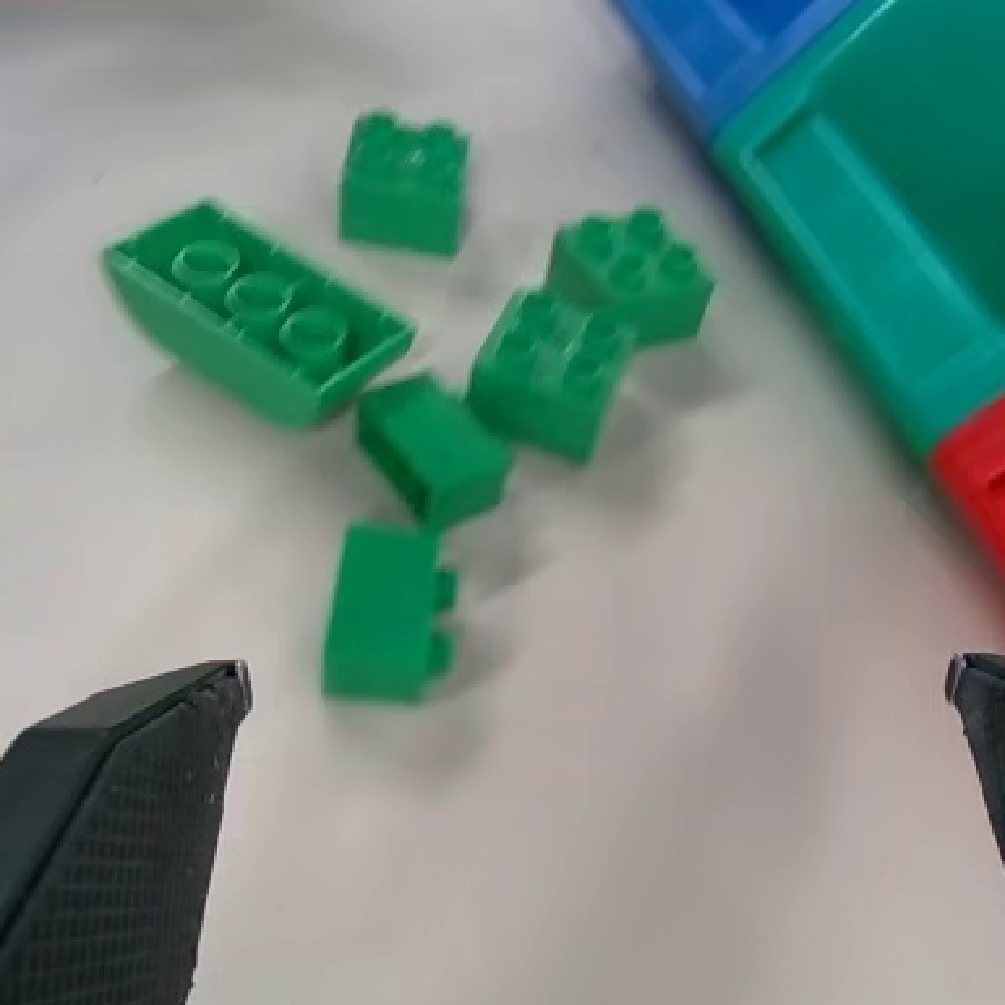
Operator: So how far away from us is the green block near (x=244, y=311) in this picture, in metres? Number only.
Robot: 0.219
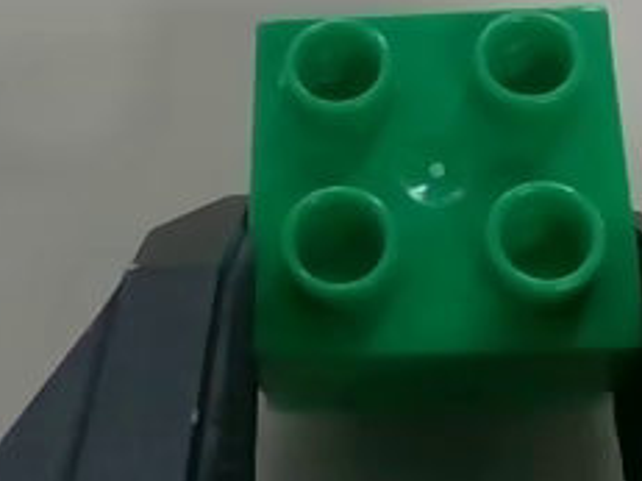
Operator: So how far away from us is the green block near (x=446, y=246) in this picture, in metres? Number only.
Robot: 0.087
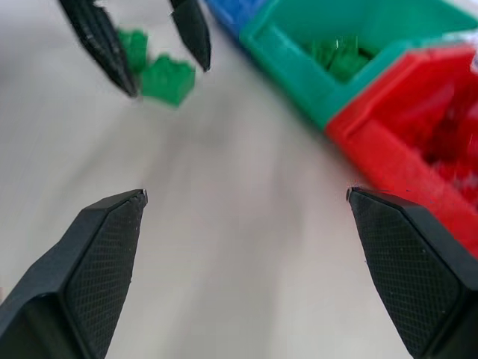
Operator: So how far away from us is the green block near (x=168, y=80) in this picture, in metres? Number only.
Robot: 0.213
